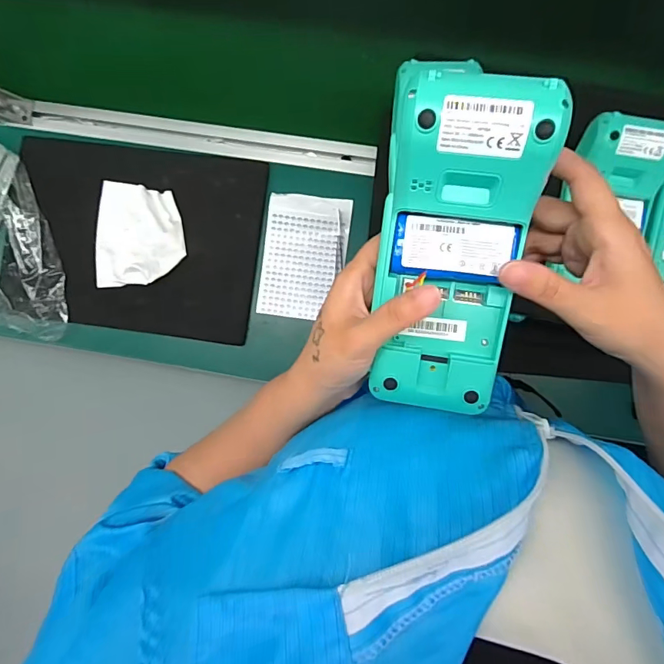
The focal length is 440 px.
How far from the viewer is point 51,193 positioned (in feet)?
1.944

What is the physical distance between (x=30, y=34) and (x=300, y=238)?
0.476 metres

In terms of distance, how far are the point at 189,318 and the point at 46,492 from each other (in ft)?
4.955

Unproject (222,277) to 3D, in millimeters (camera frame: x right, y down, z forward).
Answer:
(-148, -74, 592)

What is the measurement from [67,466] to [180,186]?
1.544 meters

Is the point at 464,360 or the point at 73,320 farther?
the point at 73,320

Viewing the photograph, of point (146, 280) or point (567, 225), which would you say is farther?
point (146, 280)

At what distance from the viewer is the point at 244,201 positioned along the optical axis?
586 millimetres

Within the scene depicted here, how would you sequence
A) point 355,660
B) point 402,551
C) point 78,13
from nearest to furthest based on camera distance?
point 355,660
point 402,551
point 78,13

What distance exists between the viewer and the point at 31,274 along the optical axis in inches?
23.31

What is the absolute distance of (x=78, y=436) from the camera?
1702 millimetres

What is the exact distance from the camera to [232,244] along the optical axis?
1.932 ft

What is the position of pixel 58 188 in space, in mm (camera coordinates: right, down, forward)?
(-371, -194, 592)

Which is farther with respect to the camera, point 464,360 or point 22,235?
point 22,235

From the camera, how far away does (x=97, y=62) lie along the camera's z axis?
66.6 cm

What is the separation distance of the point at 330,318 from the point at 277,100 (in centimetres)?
68.2

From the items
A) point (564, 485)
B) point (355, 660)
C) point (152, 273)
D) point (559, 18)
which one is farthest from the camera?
point (559, 18)

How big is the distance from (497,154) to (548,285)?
0.235ft

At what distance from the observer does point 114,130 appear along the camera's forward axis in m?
0.609

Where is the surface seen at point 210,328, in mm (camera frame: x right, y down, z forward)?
(-163, -5, 589)

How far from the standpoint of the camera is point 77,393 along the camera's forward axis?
167.8cm

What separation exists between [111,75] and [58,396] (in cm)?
133.9

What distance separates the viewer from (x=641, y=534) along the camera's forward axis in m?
0.179
